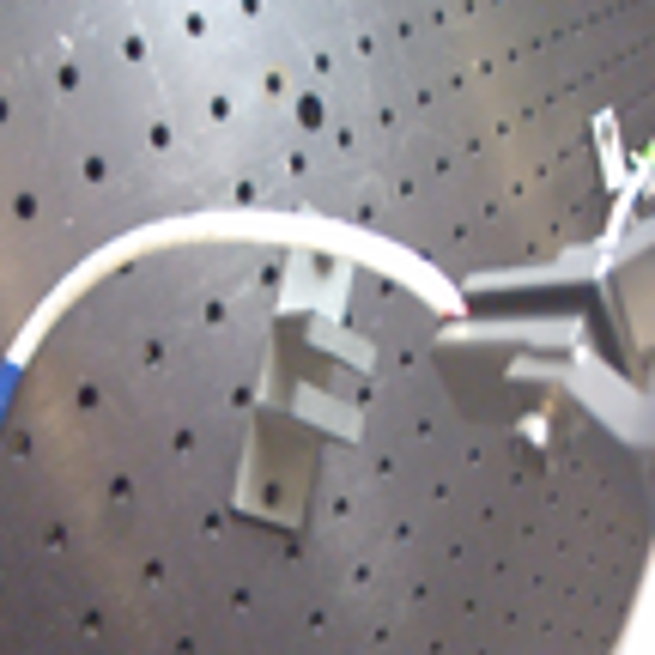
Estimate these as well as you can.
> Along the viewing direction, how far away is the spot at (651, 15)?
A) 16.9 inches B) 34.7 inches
A
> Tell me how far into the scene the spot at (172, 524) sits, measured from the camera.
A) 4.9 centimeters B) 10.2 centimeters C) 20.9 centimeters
C
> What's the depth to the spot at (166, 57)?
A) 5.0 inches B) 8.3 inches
B
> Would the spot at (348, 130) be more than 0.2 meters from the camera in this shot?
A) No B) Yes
B
